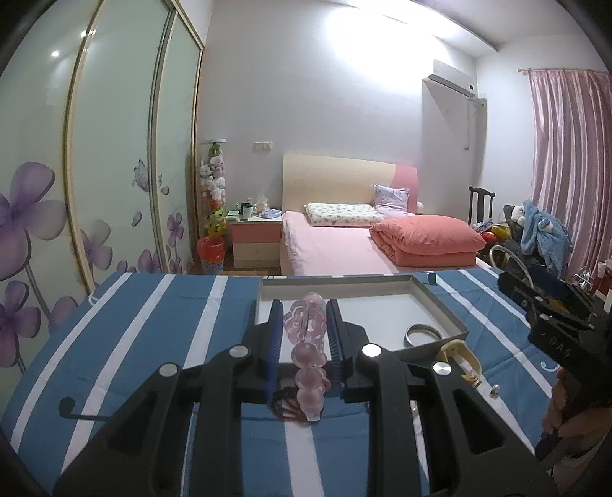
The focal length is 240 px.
Point (468, 169) is at a depth of 8.1 feet.
Looking through the camera, point (440, 333) is about 1.1 feet away.
Between point (148, 109) and point (328, 128), the one closer to the camera is point (148, 109).
Between point (319, 159) and point (328, 128), the distance is 1.2 feet.
The distance between the camera and point (370, 314) comes out to 1.3 feet.
In camera coordinates, point (193, 258) has a depth of 6.9 feet.
